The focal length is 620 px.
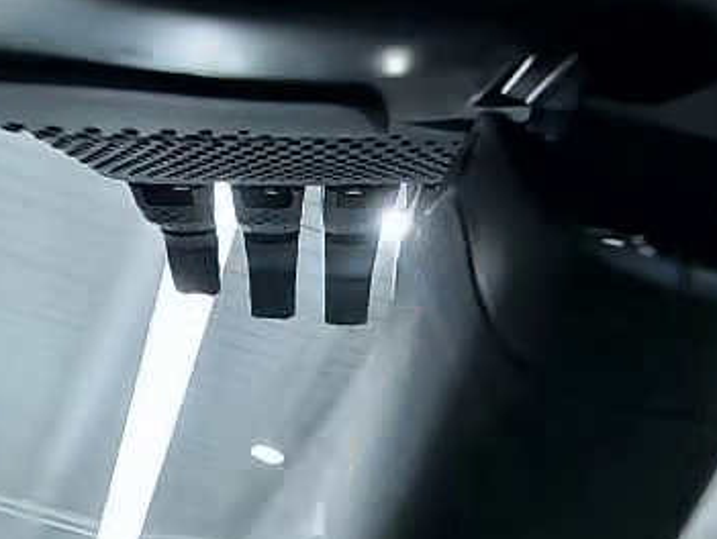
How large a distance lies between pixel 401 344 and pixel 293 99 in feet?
0.10

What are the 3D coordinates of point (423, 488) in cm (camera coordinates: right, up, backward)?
(0.7, -2.4, -6.7)

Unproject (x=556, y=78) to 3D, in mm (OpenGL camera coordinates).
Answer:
(18, 17, -59)

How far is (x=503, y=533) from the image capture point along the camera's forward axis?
6.5 centimetres

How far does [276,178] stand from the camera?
9.8cm

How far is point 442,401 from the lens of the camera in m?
0.07

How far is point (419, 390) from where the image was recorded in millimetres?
68

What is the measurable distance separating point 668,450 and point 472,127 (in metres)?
0.04

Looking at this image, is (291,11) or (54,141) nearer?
(291,11)

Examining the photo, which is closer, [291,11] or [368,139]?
[291,11]

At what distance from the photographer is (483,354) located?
62mm

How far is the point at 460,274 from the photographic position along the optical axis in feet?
0.21

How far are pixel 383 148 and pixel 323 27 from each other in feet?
0.09

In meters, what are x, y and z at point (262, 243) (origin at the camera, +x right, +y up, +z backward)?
(-0.027, 0.007, -0.171)

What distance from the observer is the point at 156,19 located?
5.5 centimetres

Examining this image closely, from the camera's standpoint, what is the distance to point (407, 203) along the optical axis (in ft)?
0.41

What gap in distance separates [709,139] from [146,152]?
0.217 ft

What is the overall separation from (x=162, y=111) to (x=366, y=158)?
29mm

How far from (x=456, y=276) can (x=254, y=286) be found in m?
0.13

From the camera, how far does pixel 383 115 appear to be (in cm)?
6.7
